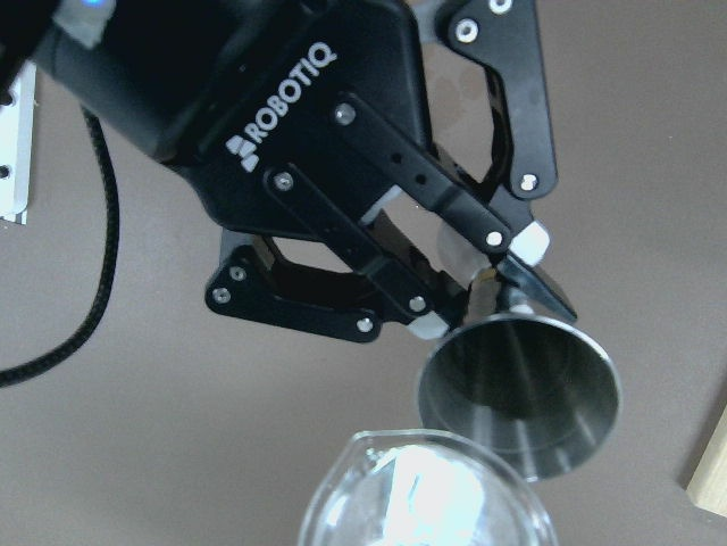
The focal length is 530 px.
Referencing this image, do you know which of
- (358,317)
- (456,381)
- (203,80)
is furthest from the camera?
(358,317)

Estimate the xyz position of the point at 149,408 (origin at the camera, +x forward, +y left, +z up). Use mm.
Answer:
(460, 189, -120)

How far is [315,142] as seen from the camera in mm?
144

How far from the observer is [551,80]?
336 mm

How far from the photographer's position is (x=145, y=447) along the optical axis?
46.8cm

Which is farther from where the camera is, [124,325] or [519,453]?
[124,325]

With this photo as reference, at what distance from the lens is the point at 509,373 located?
156 millimetres

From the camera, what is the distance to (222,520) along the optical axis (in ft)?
1.514

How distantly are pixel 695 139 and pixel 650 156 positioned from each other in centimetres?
2.7

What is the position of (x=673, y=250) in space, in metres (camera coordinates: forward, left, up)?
(0.335, -0.197, 0.013)

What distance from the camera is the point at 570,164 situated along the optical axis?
34.2 cm

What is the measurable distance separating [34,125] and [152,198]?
0.124 metres

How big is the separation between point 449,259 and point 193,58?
0.388ft

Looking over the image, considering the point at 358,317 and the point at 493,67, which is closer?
the point at 493,67

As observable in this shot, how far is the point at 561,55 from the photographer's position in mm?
332

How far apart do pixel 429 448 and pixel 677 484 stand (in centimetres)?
32.5

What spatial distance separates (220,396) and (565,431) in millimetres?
357

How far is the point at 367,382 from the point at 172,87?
31.3 centimetres

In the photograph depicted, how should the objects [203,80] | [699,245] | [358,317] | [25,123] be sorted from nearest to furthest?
1. [203,80]
2. [358,317]
3. [699,245]
4. [25,123]

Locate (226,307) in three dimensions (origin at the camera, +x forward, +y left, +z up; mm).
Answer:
(171, 45, -12)

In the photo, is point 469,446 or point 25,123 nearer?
point 469,446

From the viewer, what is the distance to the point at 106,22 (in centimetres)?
11.3

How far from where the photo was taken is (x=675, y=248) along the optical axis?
334 millimetres
